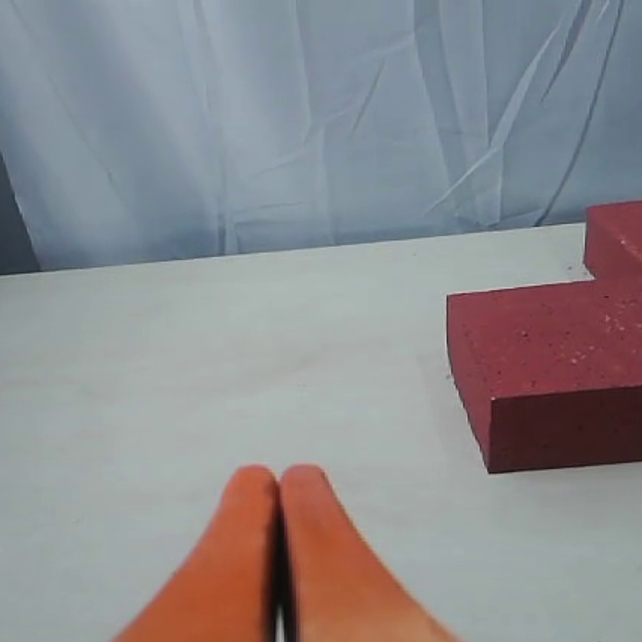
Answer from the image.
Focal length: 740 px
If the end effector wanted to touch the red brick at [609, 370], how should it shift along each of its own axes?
Right 176 millimetres, down 86 millimetres, forward 256 millimetres.

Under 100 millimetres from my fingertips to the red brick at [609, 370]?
No.

